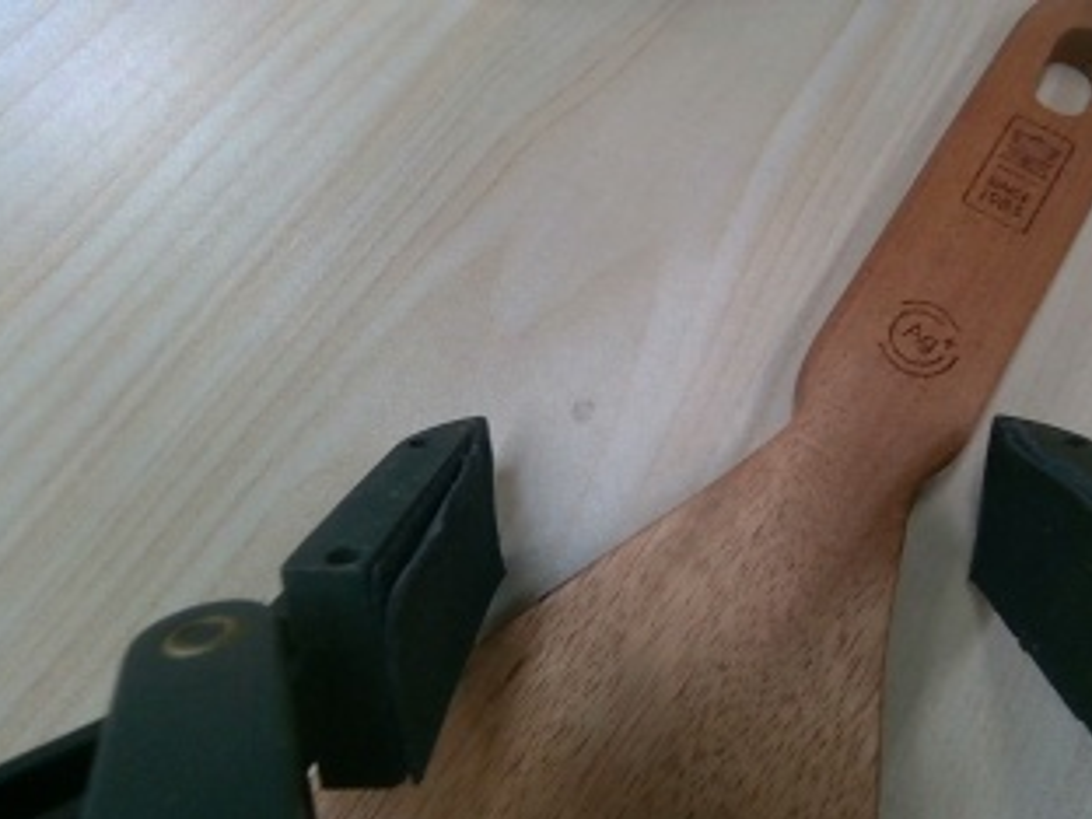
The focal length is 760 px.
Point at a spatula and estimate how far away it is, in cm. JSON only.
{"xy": [666, 708], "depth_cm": 9.3}
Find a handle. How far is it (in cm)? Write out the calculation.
Pixel: (915, 341)
Opposite edges: (910, 191), (1055, 269)
Size in pixels = sqrt((1055 - 910)^2 + (269 - 191)^2) = 165 px
Physical size: about 2.4 cm
Distance from the camera = focal length * physical size / size in pixels = 760 * 2.4 / 165 = 11.1 cm
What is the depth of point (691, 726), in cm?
9.3
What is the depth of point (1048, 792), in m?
0.095
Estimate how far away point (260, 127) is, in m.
0.126
